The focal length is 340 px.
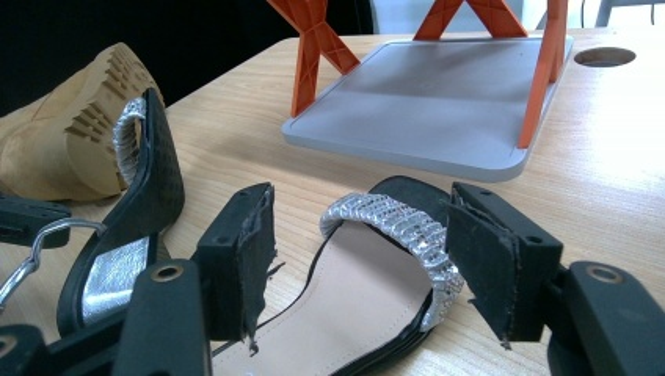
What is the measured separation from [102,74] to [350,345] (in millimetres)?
432

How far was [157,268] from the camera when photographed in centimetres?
6.8

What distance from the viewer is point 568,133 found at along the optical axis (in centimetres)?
27.2

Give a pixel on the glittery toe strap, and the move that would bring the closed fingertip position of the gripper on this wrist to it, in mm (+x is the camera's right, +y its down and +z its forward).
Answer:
[392,224], offset (23, 13, 65)

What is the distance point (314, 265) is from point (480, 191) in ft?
0.463

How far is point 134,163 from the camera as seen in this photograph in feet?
1.014

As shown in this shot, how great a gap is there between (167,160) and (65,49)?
89.6 cm

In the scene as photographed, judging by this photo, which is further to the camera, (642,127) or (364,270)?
(642,127)

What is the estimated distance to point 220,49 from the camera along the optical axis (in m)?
1.234

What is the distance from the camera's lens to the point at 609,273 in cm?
6.6

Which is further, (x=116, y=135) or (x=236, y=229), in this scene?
(x=116, y=135)

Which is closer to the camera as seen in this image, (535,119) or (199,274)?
(199,274)

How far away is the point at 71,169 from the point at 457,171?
0.351m

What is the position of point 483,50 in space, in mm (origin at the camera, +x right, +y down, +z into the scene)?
(182, -164, 406)

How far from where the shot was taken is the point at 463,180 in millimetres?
261

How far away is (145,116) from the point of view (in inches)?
11.03

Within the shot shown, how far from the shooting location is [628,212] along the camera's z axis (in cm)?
20.5

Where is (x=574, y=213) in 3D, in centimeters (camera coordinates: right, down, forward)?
(15.4, 1.7, 21.4)
